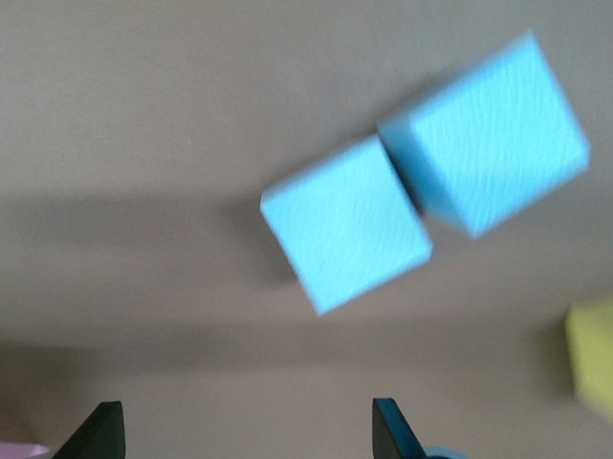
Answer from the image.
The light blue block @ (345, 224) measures six centimetres across.
